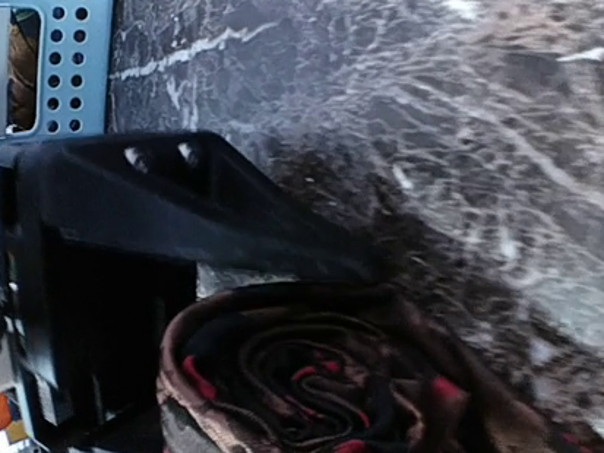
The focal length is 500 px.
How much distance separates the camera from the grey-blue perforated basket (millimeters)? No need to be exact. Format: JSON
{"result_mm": 270}
